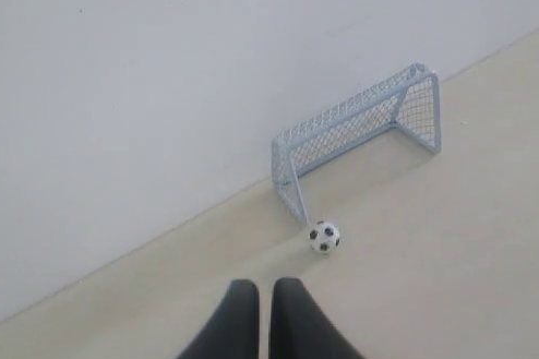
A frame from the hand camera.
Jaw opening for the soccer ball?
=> Approximately 0.036 m.
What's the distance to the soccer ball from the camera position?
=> Approximately 0.630 m.
